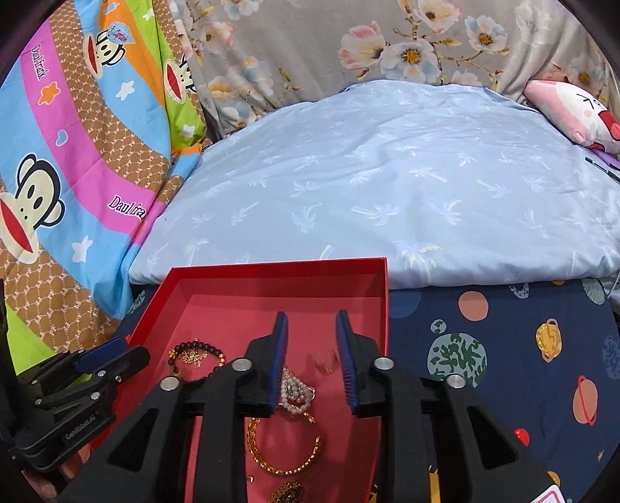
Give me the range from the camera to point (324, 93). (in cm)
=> 75.7
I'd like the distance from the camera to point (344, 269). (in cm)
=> 19.4
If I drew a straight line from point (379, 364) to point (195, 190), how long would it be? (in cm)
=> 50.0
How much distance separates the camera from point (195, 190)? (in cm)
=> 45.3
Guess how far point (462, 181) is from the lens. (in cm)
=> 25.0
